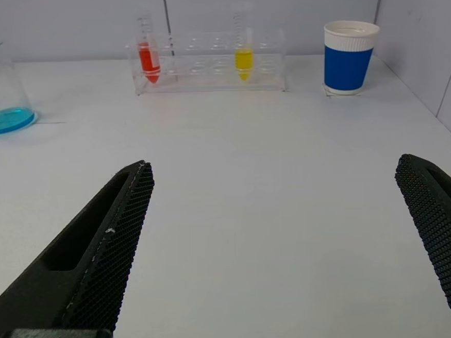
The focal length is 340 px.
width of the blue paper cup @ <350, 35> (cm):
6
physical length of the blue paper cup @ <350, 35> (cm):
11
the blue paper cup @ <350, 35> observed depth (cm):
45
